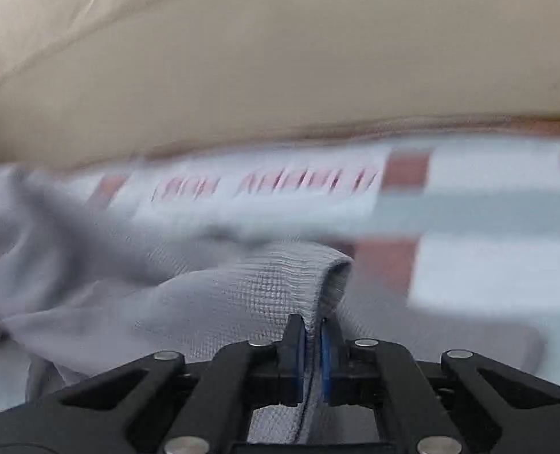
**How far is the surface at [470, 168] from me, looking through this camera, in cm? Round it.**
38cm

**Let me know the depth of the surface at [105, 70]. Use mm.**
569mm

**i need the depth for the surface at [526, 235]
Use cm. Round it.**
30cm

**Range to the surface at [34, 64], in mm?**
606mm

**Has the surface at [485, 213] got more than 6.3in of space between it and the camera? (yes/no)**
Yes

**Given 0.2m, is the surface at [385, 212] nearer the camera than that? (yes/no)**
No

